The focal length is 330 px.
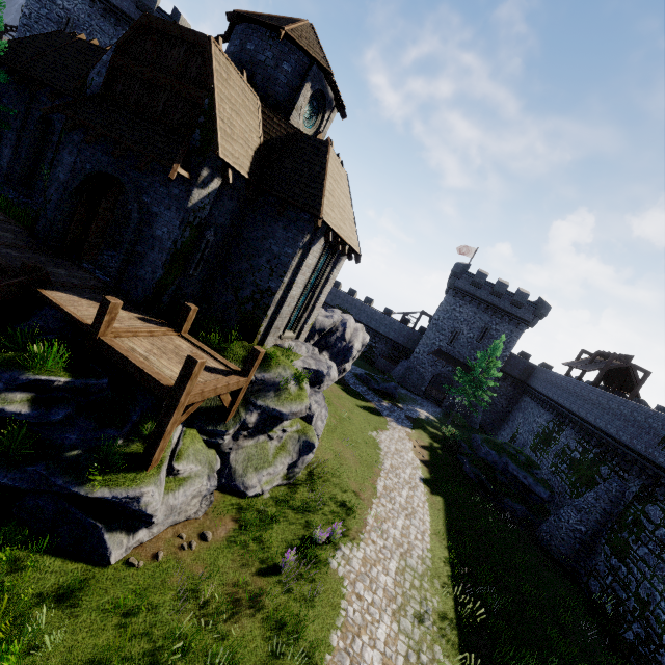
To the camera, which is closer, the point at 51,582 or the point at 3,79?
the point at 51,582

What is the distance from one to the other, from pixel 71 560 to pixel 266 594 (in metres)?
4.68

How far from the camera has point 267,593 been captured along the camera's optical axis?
8.89m

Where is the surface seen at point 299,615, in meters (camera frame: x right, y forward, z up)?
(-0.86, 8.78, -7.48)

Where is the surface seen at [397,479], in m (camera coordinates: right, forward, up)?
(3.62, 18.55, -8.20)

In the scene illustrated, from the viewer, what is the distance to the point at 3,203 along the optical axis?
1577cm

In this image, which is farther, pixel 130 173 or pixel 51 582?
pixel 130 173

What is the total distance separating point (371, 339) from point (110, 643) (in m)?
43.6

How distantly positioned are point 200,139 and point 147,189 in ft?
8.47

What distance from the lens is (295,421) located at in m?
14.1

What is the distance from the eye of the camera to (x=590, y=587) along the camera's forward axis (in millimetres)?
17625

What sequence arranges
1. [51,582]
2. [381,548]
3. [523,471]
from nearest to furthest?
1. [51,582]
2. [381,548]
3. [523,471]

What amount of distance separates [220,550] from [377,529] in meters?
6.93

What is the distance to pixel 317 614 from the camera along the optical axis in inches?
357

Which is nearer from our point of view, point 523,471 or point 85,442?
point 85,442

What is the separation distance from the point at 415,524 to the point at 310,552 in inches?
272

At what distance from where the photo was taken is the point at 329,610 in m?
9.36

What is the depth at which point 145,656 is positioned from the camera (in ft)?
21.5

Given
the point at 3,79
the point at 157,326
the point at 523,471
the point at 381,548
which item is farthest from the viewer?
the point at 523,471

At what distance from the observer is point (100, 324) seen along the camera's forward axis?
867 cm

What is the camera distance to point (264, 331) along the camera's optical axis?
46.6ft

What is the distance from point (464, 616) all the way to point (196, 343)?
13.4m

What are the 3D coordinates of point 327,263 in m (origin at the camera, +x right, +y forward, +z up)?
(-0.23, 16.69, 3.47)
